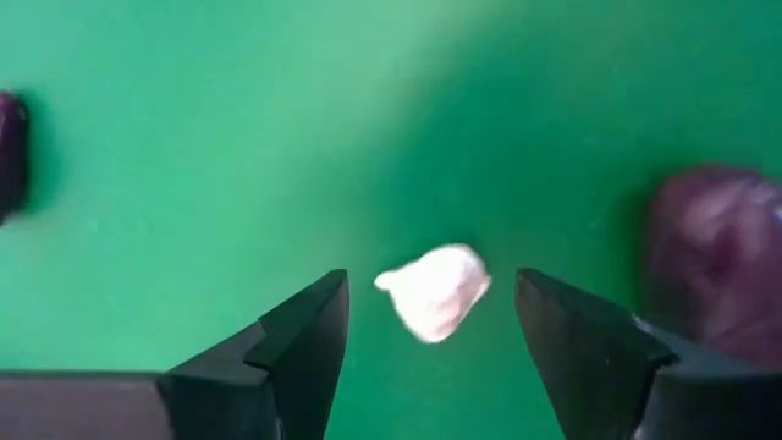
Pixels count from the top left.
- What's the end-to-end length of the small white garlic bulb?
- 3.7 cm.
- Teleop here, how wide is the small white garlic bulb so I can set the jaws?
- 2.6 cm.
